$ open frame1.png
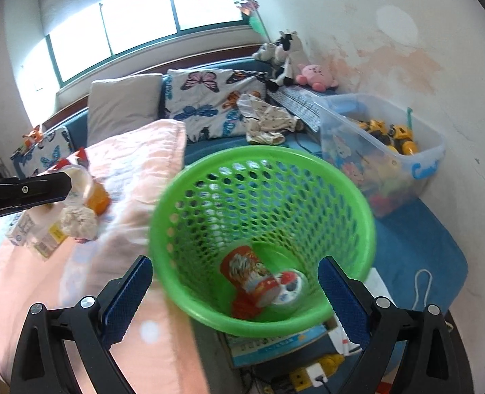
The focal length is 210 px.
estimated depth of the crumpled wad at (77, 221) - 228 millimetres.
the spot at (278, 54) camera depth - 1000 millimetres.
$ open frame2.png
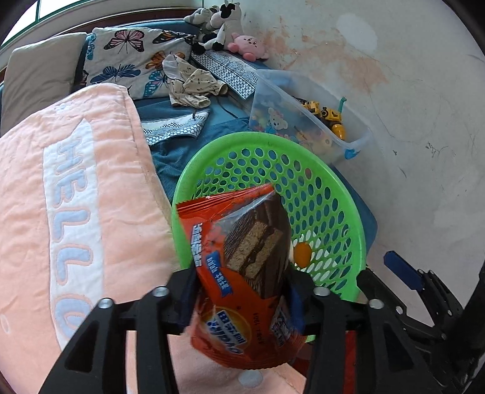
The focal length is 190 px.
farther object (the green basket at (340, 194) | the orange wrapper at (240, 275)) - The green basket.
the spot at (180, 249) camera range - 148 millimetres.
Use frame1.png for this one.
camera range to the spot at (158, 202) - 251 millimetres.
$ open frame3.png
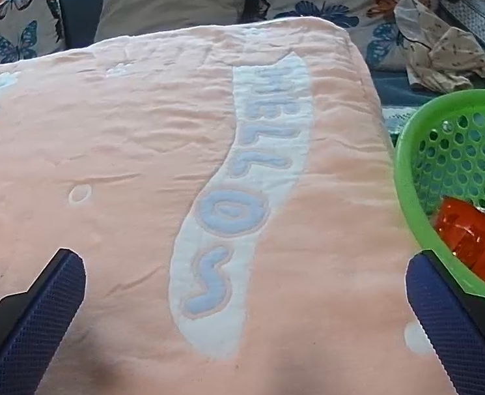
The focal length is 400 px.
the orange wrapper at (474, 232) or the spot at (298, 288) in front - The spot at (298, 288).
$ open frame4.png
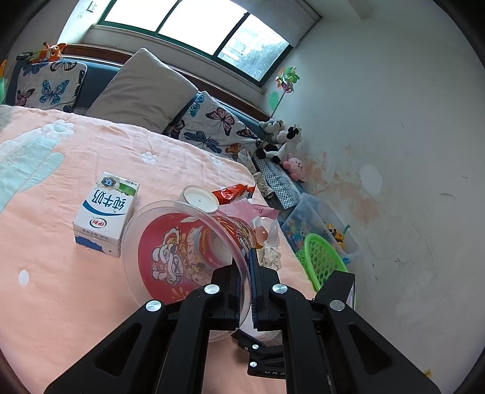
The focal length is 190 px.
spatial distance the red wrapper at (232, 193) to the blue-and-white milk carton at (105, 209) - 189 millimetres.
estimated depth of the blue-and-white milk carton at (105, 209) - 182 millimetres.
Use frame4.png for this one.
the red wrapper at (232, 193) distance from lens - 293 millimetres.
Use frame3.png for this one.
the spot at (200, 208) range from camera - 321 millimetres.
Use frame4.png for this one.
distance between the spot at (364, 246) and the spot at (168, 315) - 1167 millimetres.
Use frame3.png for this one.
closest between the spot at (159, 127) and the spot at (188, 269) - The spot at (188, 269).
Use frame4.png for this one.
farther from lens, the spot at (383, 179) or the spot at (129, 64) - The spot at (383, 179).
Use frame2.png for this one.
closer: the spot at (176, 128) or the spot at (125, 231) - The spot at (125, 231).
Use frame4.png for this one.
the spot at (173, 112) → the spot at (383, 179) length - 1326 millimetres.
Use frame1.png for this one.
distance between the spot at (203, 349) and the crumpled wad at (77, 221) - 237 millimetres.
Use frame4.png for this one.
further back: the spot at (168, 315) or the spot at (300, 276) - The spot at (300, 276).
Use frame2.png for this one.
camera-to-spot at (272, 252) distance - 87 millimetres.
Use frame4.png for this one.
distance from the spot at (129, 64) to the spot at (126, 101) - 247 millimetres.
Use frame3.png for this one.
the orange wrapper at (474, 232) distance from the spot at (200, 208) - 237 millimetres.
